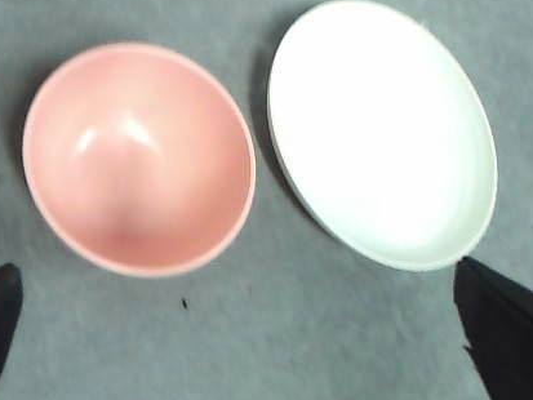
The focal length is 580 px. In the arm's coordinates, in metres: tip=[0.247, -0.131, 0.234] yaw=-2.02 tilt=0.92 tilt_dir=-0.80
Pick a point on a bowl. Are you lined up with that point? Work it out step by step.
Bowl: at (137, 149)
Going straight down, the gripper lands at: (70, 375)
Gap right in the image ~ 0.020 m
Gap up in the image ~ 0.125 m
Image right, in the arm's axes = (cos(yaw), sin(yaw)) = (cos(-2.02), sin(-2.02)) = (-0.434, -0.901)
Image up, in the arm's axes = (-sin(yaw), cos(yaw)) = (0.901, -0.434)
Move = gap right * image right + gap up * image up = 0.020 * (-0.434, -0.901) + 0.125 * (0.901, -0.434) = (0.104, -0.072) m
New position = tip + move = (0.247, -0.131) + (0.104, -0.072) = (0.351, -0.203) m
Length of the move = sqrt(0.104**2 + (-0.072)**2) = 0.126 m
Lined up (within 0.02 m)? 0.126 >= 0.02, so no
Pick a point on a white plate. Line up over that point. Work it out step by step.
White plate: at (383, 145)
Going straight down, the gripper lands at: (70, 375)
Gap right in the image ~ 0.207 m
Gap up in the image ~ 0.167 m
Image right, in the arm's axes = (cos(yaw), sin(yaw)) = (cos(-2.02), sin(-2.02)) = (-0.434, -0.901)
Image up, in the arm's axes = (-sin(yaw), cos(yaw)) = (0.901, -0.434)
Move = gap right * image right + gap up * image up = 0.207 * (-0.434, -0.901) + 0.167 * (0.901, -0.434) = (0.061, -0.259) m
New position = tip + move = (0.247, -0.131) + (0.061, -0.259) = (0.308, -0.390) m
Length of the move = sqrt(0.061**2 + (-0.259)**2) = 0.266 m
Lined up before moving (within 0.02 m)? 0.266 >= 0.02, so no
